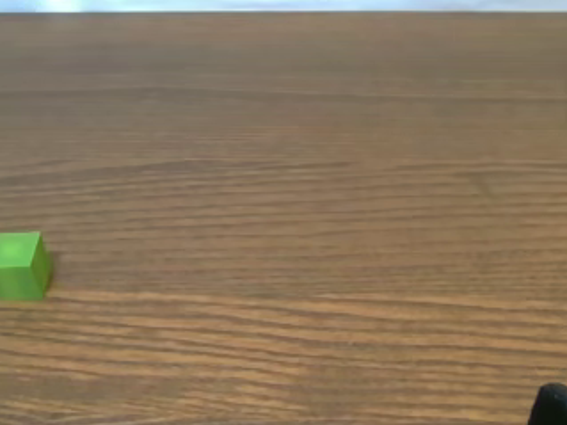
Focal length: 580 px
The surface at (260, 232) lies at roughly 35.6 cm from the camera.
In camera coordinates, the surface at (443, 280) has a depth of 33.2 cm.
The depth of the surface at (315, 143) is 42.9 cm.
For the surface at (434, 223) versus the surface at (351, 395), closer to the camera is the surface at (351, 395).
